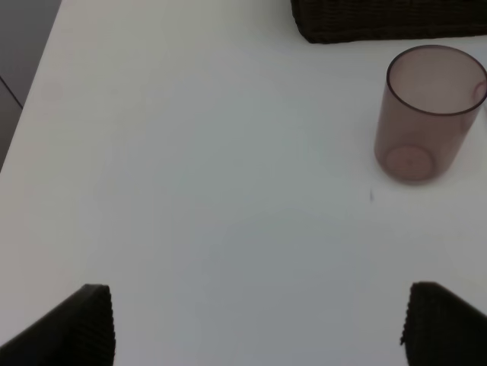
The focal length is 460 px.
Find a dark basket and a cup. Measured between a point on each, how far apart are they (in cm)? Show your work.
Dark basket: pixel (380, 23), depth ≈ 47.0 cm
Cup: pixel (427, 113), depth ≈ 31.5 cm
Difference in the image plane ≈ 11.4 cm
Depth difference = 47.0 − 31.5 = 15.5 cm
Distance = √(difference in the image plane² + depth difference²) = √(11.4² + 15.5²) = 19.2 cm
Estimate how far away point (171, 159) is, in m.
0.425
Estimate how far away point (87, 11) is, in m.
0.551
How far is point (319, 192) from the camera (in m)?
0.395
